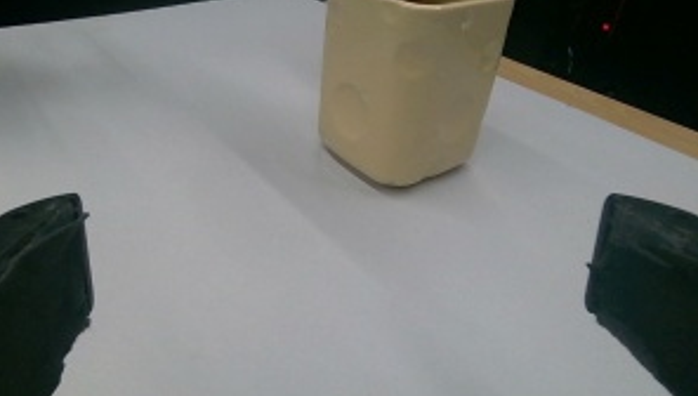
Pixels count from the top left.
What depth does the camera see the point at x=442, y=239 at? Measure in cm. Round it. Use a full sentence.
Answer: The range from the camera to the point at x=442, y=239 is 28 cm.
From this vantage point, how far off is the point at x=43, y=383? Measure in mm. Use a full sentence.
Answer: The point at x=43, y=383 sits 71 mm from the camera.
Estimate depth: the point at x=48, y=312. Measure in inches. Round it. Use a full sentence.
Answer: Looking through the camera, the point at x=48, y=312 is about 3 in away.
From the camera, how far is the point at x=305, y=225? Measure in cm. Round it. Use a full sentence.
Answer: Relative to the camera, the point at x=305, y=225 sits at a depth of 28 cm.
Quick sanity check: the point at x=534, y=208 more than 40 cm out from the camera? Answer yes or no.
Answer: no
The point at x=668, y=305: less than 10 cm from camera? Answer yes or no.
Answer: yes
